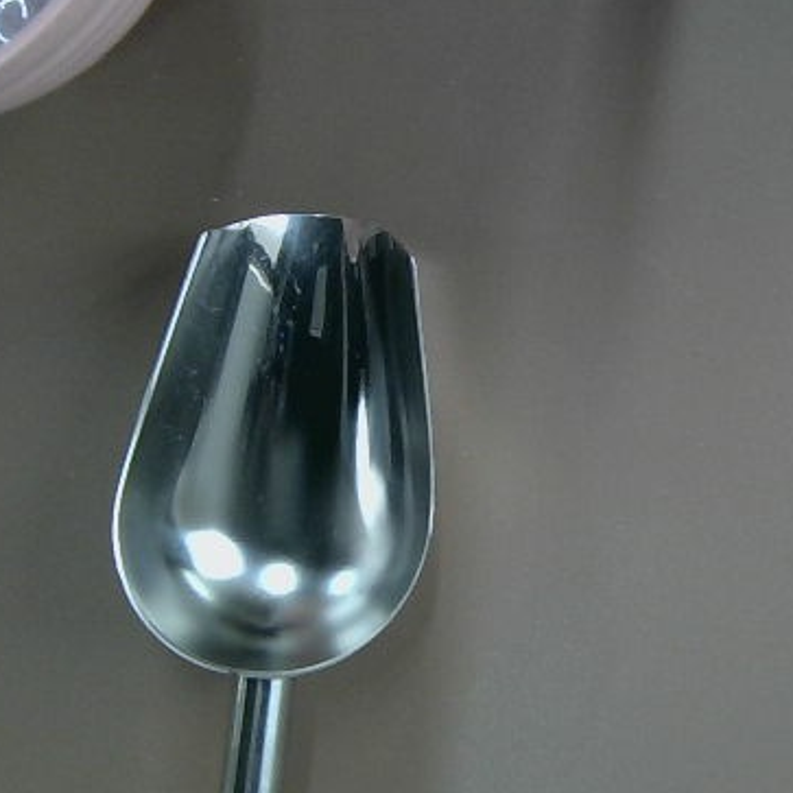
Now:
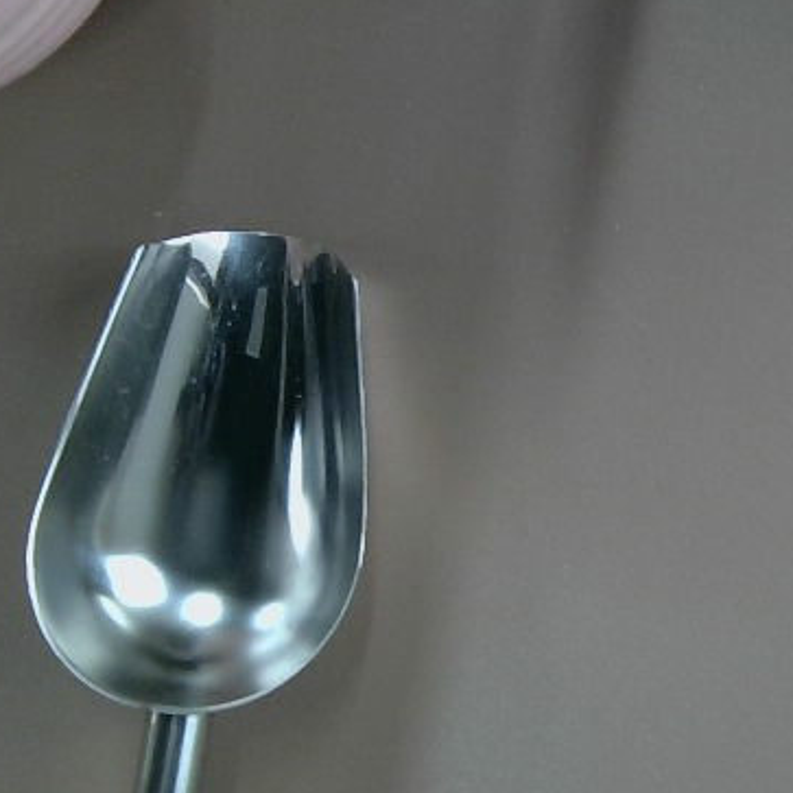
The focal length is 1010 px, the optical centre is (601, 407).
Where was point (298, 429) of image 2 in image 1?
[363, 403]
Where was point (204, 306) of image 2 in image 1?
[265, 289]
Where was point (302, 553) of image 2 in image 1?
[371, 522]
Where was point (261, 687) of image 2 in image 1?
[338, 651]
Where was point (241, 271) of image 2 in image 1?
[299, 253]
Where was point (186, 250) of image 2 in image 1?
[247, 234]
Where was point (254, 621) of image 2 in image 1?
[328, 588]
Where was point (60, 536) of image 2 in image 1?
[140, 512]
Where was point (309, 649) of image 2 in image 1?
[383, 614]
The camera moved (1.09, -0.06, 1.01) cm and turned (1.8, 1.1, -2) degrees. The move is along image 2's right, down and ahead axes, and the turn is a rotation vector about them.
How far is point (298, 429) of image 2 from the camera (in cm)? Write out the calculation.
Match in image 1: (363, 403)
Lens distortion: small
Corrected for the turn = (363, 403) rotated by (-1.8, -1.1, 2) degrees = (342, 426)
Parallax in x = 342 - 298 = 44 px
Pixels from centre = 342 - 601 = -259 px
Depth = (focal length * move right - pixels from centre * move ahead) / parallax = (1010 * 1.09 - (-259) * 1.01) / 44 = (1100.9 - (-261.59)) / 44 = 1362.49 / 44 = 31.0 cm
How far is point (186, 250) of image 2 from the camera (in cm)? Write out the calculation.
Match in image 1: (247, 234)
Lens distortion: small
Corrected for the turn = (247, 234) rotated by (-1.8, -1.1, 2) degrees = (233, 253)
Parallax in x = 233 - 186 = 47 px
Pixels from centre = 233 - 601 = -368 px
Depth = (focal length * move right - pixels from centre * move ahead) / parallax = (1010 * 1.09 - (-368) * 1.01) / 47 = (1100.9 - (-371.68)) / 47 = 1472.58 / 47 = 31.3 cm
